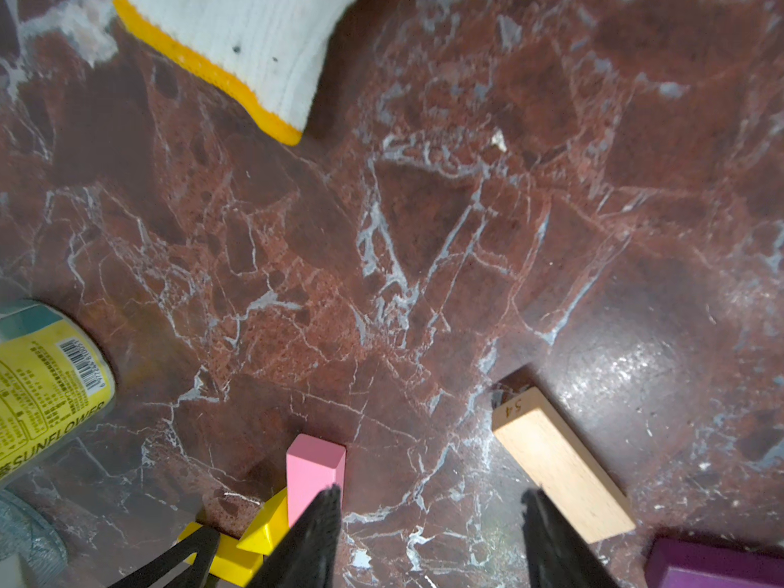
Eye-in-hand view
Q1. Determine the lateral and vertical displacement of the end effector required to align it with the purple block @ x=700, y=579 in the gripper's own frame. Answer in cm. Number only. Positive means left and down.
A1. [-12.5, 9.0]

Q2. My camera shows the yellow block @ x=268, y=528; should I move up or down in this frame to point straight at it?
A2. down

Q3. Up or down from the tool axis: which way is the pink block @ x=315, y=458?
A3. down

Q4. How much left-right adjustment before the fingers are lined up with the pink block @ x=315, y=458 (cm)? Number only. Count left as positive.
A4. 6.3

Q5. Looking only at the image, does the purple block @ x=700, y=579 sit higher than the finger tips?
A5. no

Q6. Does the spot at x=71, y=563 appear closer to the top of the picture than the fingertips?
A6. no

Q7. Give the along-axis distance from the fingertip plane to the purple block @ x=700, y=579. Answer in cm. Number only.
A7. 2.9

